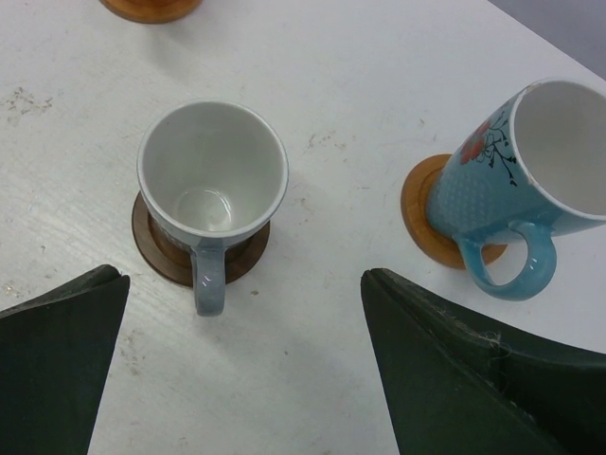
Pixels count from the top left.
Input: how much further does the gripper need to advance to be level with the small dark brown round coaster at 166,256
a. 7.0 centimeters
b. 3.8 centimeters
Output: a
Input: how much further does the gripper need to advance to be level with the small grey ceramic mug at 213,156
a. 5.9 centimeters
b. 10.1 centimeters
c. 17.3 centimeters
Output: b
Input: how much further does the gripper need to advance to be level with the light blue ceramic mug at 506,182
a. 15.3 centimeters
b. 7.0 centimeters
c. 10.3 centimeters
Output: b
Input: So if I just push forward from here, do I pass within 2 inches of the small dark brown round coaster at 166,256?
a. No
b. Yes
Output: a
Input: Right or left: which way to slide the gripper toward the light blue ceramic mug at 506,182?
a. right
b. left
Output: a
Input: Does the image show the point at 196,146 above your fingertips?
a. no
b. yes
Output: b
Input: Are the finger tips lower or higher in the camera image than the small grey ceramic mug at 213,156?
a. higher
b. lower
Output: b
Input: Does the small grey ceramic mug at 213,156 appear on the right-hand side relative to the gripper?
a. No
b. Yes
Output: a
